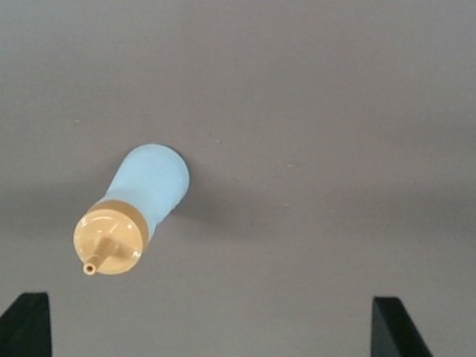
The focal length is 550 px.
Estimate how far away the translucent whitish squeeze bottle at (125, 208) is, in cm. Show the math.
Actual span ≈ 4.8 cm
Endpoints: (105, 194), (155, 230)
Span in pixels = √((155 − 105)² + (230 − 194)²) = 62 px
Depth = focal length × actual span ÷ span in pixels = 550 × 4.8 ÷ 62 = 42.6 cm
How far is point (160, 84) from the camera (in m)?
0.541
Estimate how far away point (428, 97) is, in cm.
52.9
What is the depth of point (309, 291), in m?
0.577
